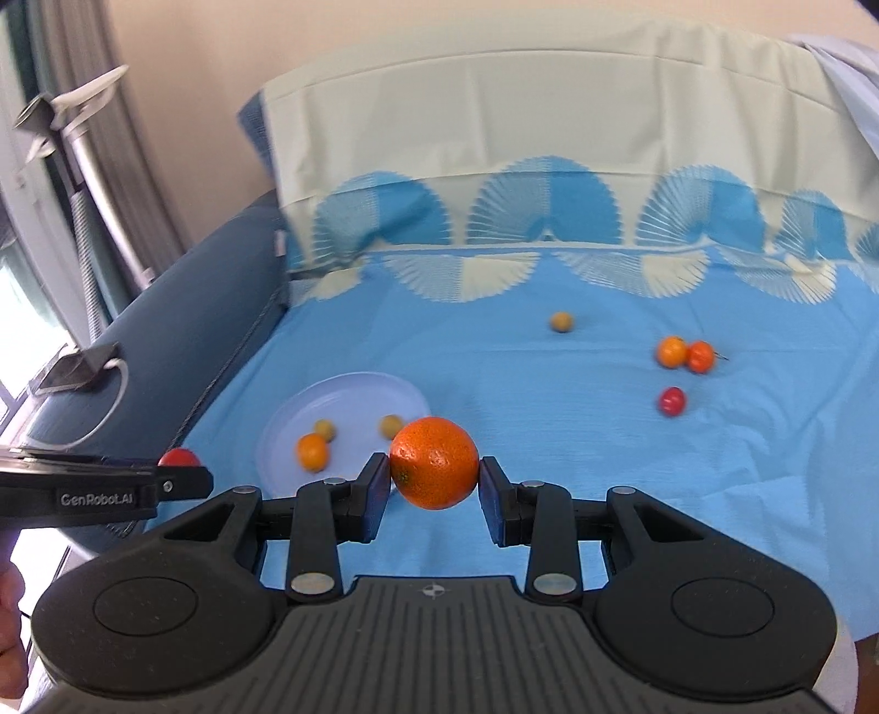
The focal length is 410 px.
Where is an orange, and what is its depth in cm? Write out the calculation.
Location: (434, 457)
Edge pixels: (411, 421), (456, 503)
Size in pixels = sqrt((456 - 411)^2 + (503 - 421)^2) = 94 px
Real size: about 3.2 cm
Distance = focal length * real size / size in pixels = 410 * 3.2 / 94 = 14.0 cm
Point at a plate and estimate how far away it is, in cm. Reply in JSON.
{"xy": [355, 400], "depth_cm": 48.1}
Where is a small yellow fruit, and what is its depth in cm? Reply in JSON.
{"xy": [324, 427], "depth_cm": 43.6}
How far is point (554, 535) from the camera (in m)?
0.073
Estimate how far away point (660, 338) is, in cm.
46.6
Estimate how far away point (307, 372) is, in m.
0.544
